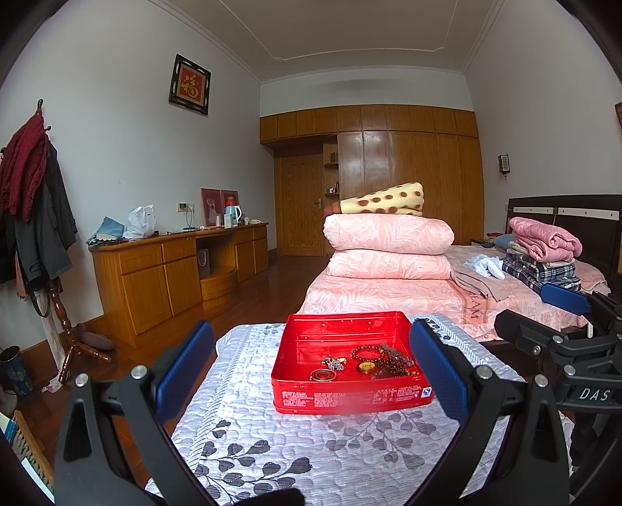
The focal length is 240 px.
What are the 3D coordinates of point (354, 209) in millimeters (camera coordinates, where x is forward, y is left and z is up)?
(1176, -208, 231)

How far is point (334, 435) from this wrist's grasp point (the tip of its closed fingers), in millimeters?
236

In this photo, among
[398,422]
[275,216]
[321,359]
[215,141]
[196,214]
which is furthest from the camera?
[275,216]

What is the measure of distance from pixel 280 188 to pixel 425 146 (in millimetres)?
2655

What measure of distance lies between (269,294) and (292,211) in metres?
2.364

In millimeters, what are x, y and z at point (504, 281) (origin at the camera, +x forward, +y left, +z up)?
(933, -980, -134)

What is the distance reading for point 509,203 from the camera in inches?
83.47

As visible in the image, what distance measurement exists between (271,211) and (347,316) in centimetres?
399.2

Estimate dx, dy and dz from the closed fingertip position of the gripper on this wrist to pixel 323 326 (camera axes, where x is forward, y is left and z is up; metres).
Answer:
(0.372, -0.023, -0.118)

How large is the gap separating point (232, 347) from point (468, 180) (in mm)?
3800

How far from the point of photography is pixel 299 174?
4.203 metres

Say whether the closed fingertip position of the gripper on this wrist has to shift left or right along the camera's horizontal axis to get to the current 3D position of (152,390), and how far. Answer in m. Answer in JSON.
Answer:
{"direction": "left", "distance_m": 0.055}

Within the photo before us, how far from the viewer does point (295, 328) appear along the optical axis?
50.3 centimetres

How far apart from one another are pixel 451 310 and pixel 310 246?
3539mm

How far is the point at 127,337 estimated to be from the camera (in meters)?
1.206

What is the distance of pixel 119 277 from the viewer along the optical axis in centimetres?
111.7

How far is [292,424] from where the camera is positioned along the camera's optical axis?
0.889 feet

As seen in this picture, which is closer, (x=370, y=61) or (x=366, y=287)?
(x=366, y=287)

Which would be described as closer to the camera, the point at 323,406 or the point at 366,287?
the point at 323,406

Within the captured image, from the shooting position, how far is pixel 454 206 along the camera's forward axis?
3.103 meters

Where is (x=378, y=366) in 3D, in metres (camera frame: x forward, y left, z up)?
(0.392, -0.119, -0.200)

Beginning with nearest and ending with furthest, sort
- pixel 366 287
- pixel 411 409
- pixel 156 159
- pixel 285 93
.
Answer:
pixel 411 409, pixel 366 287, pixel 156 159, pixel 285 93

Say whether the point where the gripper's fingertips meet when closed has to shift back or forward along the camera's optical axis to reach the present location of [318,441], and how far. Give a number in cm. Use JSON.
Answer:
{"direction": "forward", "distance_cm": 11.0}

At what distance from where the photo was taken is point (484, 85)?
2.095 meters

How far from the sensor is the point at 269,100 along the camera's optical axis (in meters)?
3.572

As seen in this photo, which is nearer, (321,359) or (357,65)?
(321,359)

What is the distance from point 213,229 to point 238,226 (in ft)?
1.184
